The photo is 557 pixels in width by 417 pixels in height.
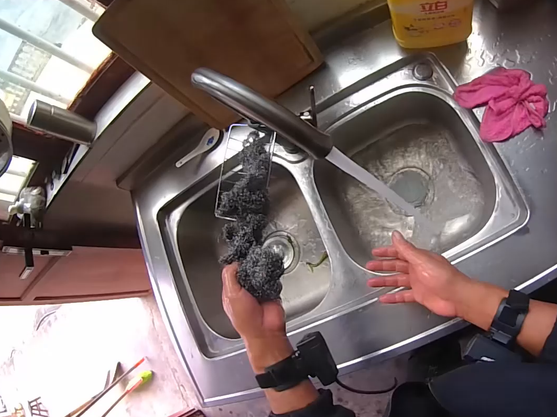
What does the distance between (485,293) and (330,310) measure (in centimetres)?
30.3

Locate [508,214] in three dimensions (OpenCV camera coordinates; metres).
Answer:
(0.385, 0.011, 0.443)

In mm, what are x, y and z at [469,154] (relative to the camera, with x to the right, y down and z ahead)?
(400, -117, 590)

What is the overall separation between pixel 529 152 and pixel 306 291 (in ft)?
1.913

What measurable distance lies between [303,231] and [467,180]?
41.3cm

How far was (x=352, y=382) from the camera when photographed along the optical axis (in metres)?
1.280

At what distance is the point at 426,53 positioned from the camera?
1.672 feet

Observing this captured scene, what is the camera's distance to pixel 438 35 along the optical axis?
44.8 cm

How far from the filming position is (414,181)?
0.661 meters

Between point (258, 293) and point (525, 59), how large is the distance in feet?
2.017

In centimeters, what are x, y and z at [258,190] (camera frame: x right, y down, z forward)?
(-2.8, -2.4, 44.2)

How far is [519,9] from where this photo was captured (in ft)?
1.448

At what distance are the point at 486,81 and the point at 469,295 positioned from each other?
1.248ft

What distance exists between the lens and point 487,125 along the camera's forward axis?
0.443 m

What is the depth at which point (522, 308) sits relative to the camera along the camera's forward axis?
0.265 m

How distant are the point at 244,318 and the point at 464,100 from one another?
0.497 m

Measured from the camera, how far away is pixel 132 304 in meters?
2.052

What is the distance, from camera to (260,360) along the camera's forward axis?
0.378 metres
